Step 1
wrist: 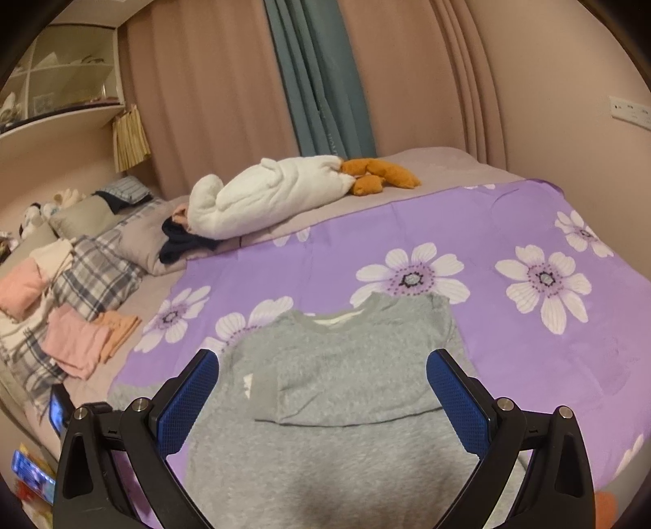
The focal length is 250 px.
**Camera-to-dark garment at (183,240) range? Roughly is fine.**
75 cm

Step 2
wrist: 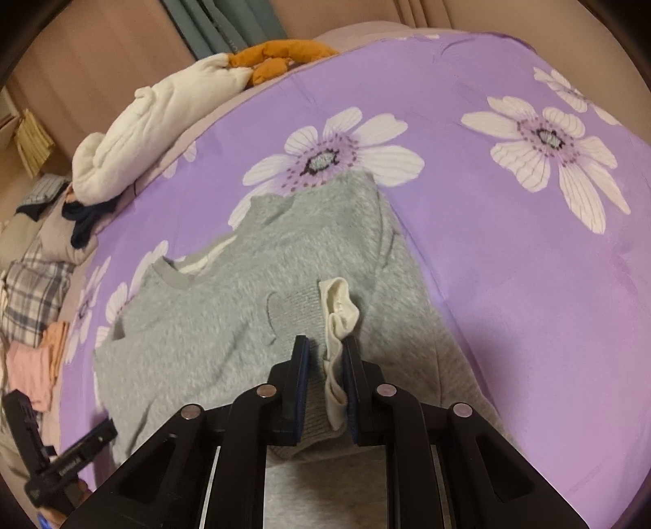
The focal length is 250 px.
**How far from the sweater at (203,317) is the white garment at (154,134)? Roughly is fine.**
49 cm

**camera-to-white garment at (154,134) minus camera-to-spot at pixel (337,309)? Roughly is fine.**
26 cm

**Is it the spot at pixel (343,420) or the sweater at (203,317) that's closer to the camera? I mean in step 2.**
The spot at pixel (343,420)

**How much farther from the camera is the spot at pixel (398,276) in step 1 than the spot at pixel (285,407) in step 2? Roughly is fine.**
42 cm

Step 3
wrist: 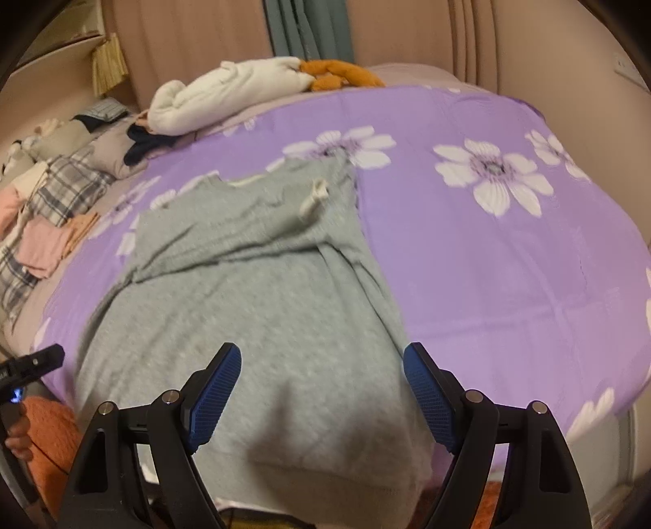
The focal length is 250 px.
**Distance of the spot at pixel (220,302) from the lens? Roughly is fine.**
22 cm

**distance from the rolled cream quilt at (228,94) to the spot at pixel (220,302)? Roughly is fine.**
67 cm

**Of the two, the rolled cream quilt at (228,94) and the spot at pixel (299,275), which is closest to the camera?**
The spot at pixel (299,275)

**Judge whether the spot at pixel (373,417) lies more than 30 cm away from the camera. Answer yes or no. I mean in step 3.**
No

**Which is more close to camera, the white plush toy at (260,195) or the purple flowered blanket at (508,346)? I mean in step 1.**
The purple flowered blanket

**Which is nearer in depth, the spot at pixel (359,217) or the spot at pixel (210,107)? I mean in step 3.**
The spot at pixel (359,217)

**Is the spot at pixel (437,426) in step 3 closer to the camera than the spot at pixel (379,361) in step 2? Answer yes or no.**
Yes

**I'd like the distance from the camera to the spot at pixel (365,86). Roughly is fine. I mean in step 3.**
65 cm

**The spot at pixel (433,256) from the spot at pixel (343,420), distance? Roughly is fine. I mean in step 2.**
12 cm

